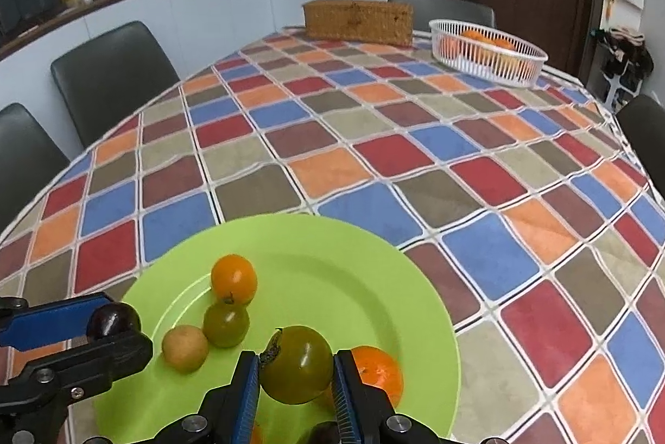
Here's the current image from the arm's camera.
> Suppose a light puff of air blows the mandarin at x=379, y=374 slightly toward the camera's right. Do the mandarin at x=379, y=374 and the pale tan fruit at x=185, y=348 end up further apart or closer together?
further apart
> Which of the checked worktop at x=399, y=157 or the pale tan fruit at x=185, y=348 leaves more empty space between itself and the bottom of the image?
the checked worktop
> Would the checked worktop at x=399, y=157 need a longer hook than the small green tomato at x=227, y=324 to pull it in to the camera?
yes
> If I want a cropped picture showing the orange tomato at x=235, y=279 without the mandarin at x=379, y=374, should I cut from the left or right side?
right
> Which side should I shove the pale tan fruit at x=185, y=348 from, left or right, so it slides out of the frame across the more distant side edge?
left
